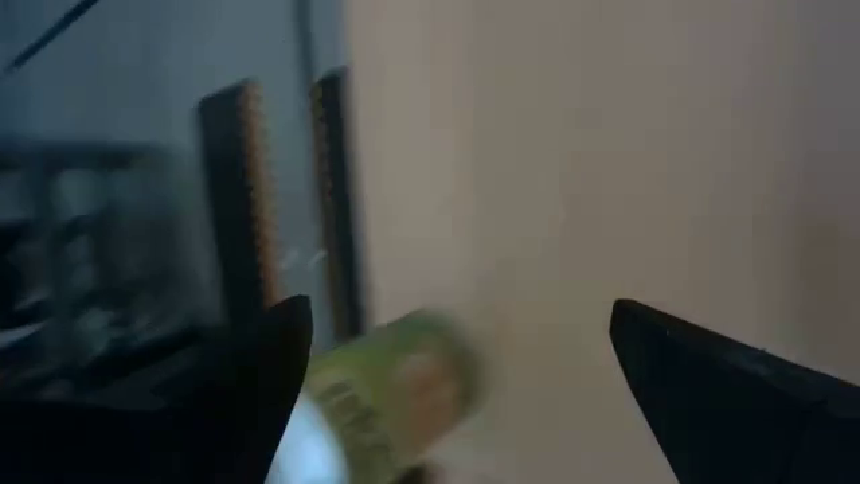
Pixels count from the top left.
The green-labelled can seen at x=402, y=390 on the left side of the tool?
Yes.
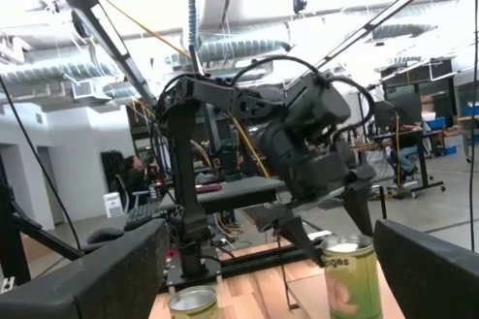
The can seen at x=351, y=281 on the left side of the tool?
No.
